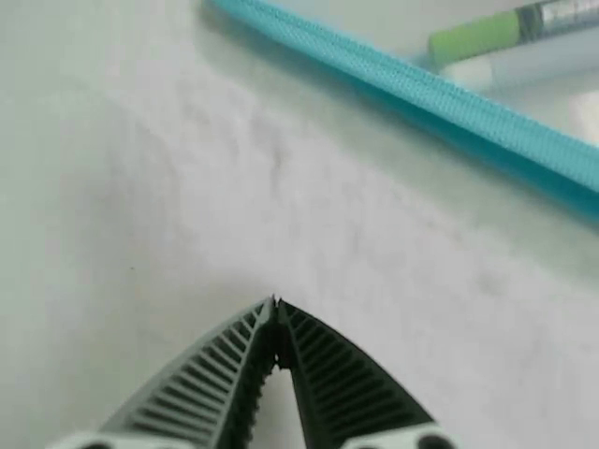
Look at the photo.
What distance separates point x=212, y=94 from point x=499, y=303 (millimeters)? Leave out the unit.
135

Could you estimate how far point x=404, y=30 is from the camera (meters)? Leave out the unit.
0.162

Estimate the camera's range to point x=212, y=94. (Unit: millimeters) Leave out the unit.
177

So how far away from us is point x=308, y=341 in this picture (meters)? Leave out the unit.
0.109

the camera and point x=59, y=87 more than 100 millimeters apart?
yes

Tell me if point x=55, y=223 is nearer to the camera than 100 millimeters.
no

